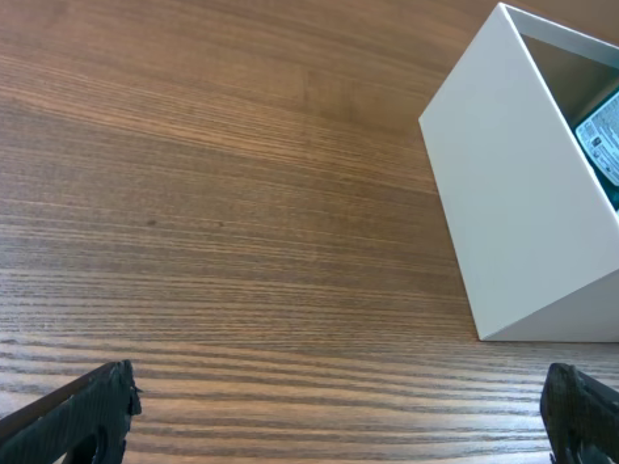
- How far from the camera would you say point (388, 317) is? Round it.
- Around 9 inches
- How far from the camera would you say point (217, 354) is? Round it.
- Around 8 inches
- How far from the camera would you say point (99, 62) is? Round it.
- Around 10 inches
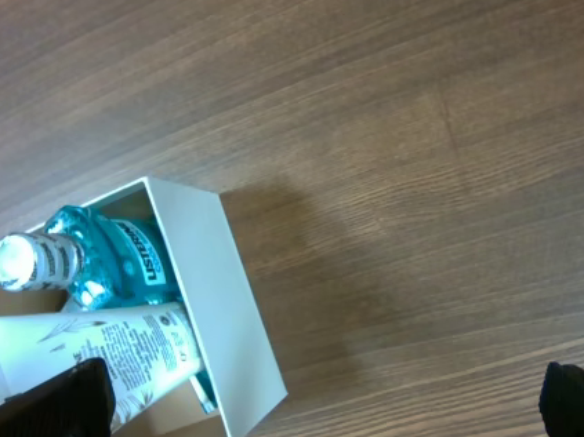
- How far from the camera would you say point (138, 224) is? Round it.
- Around 14 inches
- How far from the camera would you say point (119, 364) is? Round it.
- Around 10 inches
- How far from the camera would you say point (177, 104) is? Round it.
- Around 17 inches
